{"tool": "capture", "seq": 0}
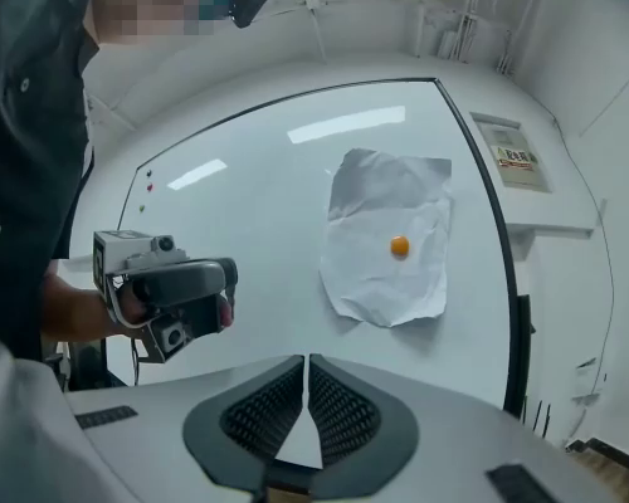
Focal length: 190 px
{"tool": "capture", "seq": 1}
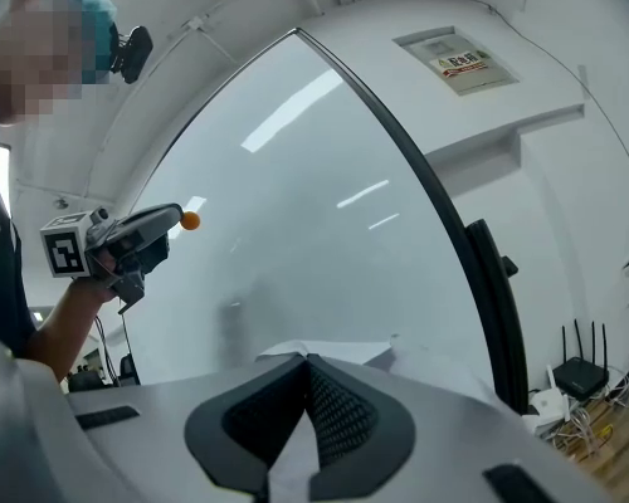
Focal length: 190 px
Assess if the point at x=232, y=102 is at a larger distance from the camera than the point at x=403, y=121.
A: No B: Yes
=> A
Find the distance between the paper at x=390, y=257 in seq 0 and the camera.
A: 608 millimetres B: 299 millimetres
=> B
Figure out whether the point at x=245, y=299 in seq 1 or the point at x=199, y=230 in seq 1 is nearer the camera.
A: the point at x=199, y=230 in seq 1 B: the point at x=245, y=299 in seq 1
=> B
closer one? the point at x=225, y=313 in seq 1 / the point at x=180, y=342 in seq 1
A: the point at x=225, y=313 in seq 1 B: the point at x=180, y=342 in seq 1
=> A
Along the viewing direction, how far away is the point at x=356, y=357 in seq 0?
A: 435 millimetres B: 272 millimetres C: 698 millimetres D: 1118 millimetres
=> B
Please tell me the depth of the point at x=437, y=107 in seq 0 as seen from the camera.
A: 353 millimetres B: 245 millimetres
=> A
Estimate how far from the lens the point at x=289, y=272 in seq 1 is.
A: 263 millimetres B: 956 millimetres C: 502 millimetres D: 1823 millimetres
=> A
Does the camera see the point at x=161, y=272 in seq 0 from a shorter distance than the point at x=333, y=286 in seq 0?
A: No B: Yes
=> B
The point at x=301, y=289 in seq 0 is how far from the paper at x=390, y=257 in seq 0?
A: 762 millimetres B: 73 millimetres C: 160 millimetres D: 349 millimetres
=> C
